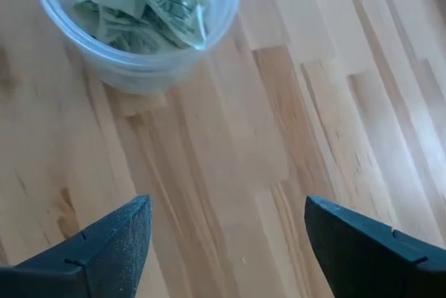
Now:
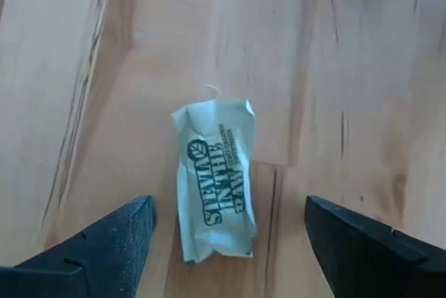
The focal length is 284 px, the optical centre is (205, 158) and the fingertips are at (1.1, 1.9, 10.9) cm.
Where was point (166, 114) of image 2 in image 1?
out of view
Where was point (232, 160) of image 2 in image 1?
out of view
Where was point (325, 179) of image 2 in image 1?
[21, 210]
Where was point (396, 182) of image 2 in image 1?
[64, 193]
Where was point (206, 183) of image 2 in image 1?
out of view
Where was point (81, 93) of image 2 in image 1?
out of view
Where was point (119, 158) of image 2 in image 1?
out of view
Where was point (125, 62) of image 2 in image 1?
out of view
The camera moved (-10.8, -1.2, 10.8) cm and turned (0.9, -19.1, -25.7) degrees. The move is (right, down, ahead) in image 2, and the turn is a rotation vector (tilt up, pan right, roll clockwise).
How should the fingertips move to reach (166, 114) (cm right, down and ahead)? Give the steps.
In image 1: out of view, so can't triangulate
Estimated depth ≈ 11.5 cm
Right of the camera = (x - centre x) * depth / focal length = (166 - 205) * 11.5 / 284 = -1.6 cm
Down from the camera = (y - centre y) * depth / focal length = (114 - 158) * 11.5 / 284 = -1.8 cm
From the fingertips = (right, down, depth) - fingertips = (-1.6, -1.8, 11.5) - (1.1, 1.9, 10.9) = (-2.7, -3.7, 0.6) cm
Between the fingers? no
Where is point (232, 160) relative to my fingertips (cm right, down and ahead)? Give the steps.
In image 1: out of view, so can't triangulate
Estimated depth ≈ 10.9 cm
Right of the camera = (x - centre x) * depth / focal length = (232 - 205) * 10.9 / 284 = 1.0 cm
Down from the camera = (y - centre y) * depth / focal length = (160 - 158) * 10.9 / 284 = 0.1 cm
From the fingertips = (right, down, depth) - fingertips = (1.0, 0.1, 10.9) - (1.1, 1.9, 10.9) = (-0.1, -1.8, 0.0) cm
Between the fingers? maybe
